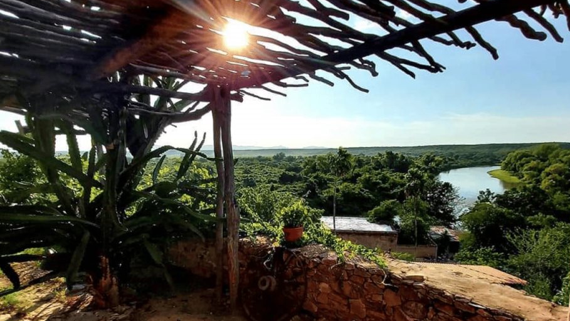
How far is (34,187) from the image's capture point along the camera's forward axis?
79.2 inches

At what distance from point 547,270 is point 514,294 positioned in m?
12.2

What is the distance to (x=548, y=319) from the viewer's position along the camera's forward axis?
170 cm

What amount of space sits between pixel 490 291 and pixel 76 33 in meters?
3.00

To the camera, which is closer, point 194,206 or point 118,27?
point 118,27

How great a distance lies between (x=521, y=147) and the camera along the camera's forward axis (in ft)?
163

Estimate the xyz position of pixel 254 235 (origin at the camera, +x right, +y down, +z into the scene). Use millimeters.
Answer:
(-323, 788, 2987)

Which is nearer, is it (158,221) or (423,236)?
(158,221)

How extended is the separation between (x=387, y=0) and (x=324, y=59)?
1.75ft

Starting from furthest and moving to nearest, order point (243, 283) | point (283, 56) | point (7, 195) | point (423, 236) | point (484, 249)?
1. point (423, 236)
2. point (484, 249)
3. point (243, 283)
4. point (7, 195)
5. point (283, 56)

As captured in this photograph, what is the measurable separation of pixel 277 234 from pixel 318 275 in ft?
1.90

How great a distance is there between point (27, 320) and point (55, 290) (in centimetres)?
55

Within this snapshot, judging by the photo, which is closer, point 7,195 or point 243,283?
point 7,195

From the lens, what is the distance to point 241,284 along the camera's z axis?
2.68 meters

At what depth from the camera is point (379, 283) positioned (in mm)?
2282

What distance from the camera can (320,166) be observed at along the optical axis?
32.5 metres

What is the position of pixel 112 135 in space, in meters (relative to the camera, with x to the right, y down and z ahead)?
(-1.32, -0.19, 2.18)

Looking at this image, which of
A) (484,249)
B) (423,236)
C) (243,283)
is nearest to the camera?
(243,283)

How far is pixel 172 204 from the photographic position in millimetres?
2413

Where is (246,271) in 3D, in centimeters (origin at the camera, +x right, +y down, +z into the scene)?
(-38, 108, 274)

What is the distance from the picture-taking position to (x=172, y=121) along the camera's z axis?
2.93 metres

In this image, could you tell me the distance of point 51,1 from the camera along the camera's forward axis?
107 cm

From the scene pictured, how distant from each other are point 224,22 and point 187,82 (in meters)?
1.58
